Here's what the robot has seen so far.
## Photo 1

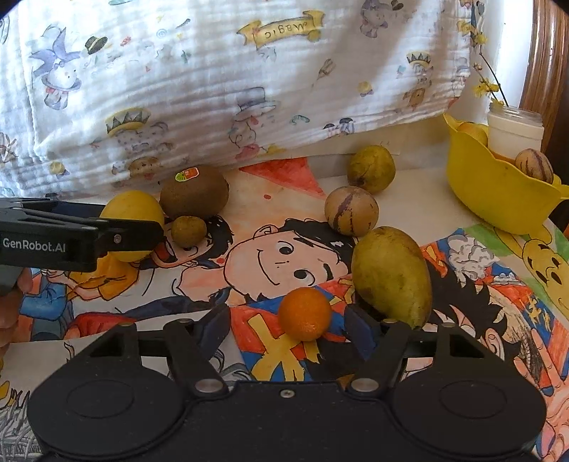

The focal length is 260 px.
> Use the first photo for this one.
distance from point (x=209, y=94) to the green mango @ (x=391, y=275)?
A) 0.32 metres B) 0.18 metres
B
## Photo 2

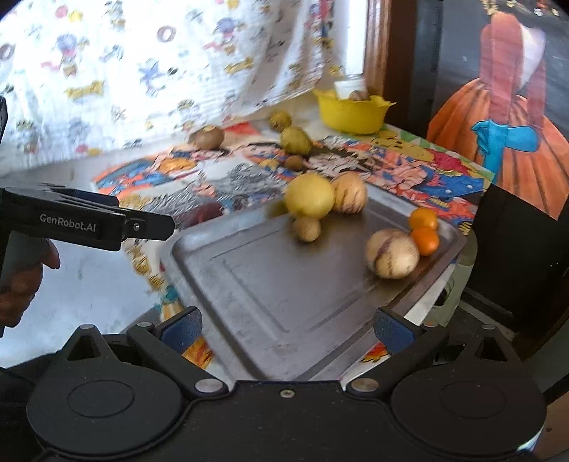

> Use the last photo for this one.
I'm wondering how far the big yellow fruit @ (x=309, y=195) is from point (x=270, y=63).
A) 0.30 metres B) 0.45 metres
B
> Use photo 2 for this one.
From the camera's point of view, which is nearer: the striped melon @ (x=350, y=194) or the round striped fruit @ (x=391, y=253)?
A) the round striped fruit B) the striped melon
A
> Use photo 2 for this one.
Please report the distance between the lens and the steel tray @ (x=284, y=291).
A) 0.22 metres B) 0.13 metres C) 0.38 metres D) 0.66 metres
A
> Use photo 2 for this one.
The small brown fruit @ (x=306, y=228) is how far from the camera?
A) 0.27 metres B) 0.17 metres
A
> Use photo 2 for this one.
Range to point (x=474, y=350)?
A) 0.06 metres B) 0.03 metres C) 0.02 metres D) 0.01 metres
A
